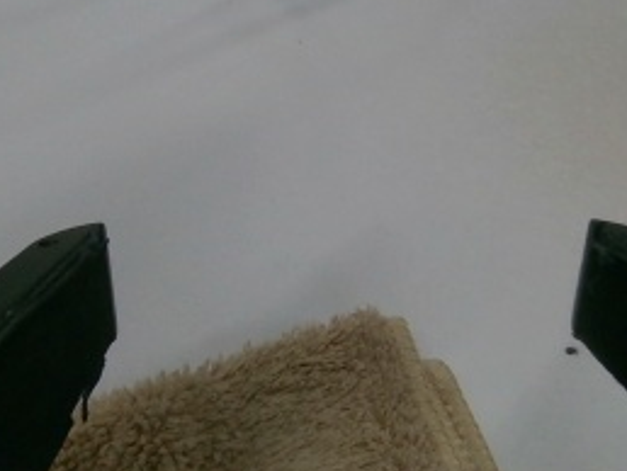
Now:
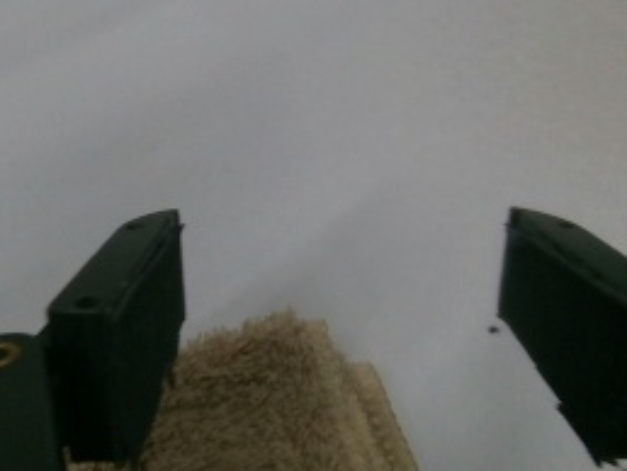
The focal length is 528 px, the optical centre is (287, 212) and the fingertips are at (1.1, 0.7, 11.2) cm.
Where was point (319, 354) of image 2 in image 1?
[402, 345]
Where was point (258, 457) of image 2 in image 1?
[351, 437]
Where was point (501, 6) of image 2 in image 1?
[517, 66]
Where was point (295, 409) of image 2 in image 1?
[382, 394]
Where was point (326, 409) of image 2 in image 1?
[411, 393]
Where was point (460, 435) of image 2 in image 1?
[533, 436]
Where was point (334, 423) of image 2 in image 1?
[418, 406]
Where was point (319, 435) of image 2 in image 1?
[405, 417]
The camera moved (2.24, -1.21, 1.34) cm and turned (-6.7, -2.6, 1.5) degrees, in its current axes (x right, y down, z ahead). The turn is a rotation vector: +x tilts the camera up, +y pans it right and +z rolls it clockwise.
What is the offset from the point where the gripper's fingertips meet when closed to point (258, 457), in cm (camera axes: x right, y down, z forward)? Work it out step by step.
Same point in image 1: (351, 437)
Lens distortion: small
Without the rotation = (351, 437) rotated by (6.7, 2.6, -1.5) degrees = (377, 366)
Disparity in x = 377 - 258 = 119 px
Pixels from centre = 377 - 287 = 90 px
Depth = (focal length * move right - pixels from centre * move ahead) / disparity = (528 * 2.24 - 90 * 1.34) / 119 = (1182.72 - 120.6) / 119 = 1062.12 / 119 = 8.9 cm
Right of the camera = (x - centre x) * depth / focal length = (258 - 287) * 8.9 / 528 = -0.5 cm
Down from the camera = (y - centre y) * depth / focal length = (457 - 212) * 8.9 / 528 = 4.1 cm
From the fingertips = (right, down, depth) - fingertips = (-0.5, 4.1, 8.9) - (1.1, 0.7, 11.2) = (-1.6, 3.4, -2.3) cm
Between the fingers? no
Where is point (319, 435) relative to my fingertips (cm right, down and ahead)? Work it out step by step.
Same point in image 1: (405, 417)
Lens distortion: small
Without the rotation = (405, 417) rotated by (6.7, 2.6, -1.5) degrees = (430, 347)
Disparity in x = 430 - 319 = 111 px
Pixels from centre = 430 - 287 = 143 px
Depth = (focal length * move right - pixels from centre * move ahead) / disparity = (528 * 2.24 - 143 * 1.34) / 111 = (1182.72 - 191.62) / 111 = 991.1 / 111 = 8.9 cm
Right of the camera = (x - centre x) * depth / focal length = (319 - 287) * 8.9 / 528 = 0.5 cm
Down from the camera = (y - centre y) * depth / focal length = (435 - 212) * 8.9 / 528 = 3.8 cm
From the fingertips = (right, down, depth) - fingertips = (0.5, 3.8, 8.9) - (1.1, 0.7, 11.2) = (-0.6, 3.1, -2.3) cm
Between the fingers? no
